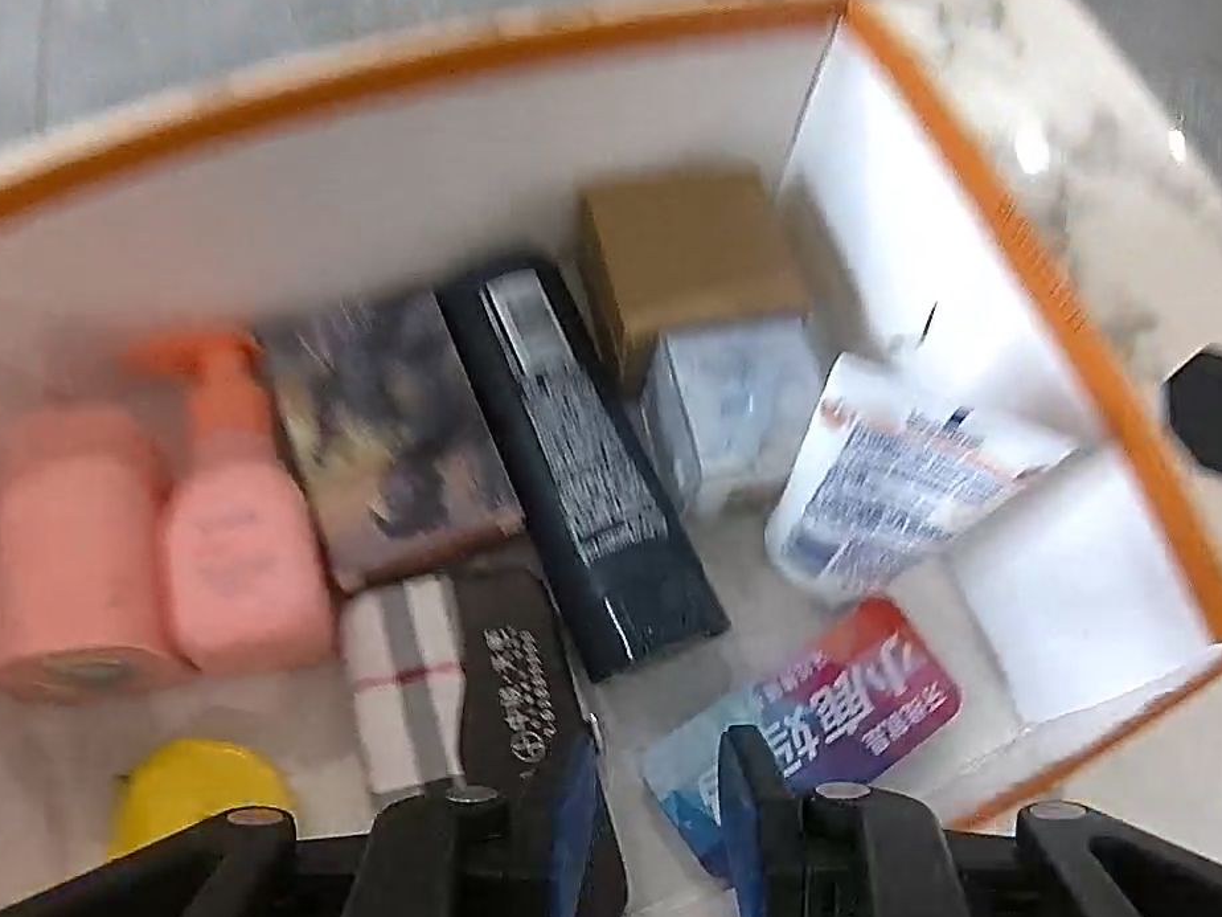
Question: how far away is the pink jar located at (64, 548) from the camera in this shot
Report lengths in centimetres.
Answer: 19.6 cm

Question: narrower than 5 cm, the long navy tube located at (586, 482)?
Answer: Yes

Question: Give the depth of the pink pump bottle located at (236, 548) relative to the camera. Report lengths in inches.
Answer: 8.3 in

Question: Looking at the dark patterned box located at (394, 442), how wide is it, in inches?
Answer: 2.0 in

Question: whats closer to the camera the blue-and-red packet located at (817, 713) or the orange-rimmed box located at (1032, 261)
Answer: The orange-rimmed box

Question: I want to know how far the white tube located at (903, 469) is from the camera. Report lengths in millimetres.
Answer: 211 mm

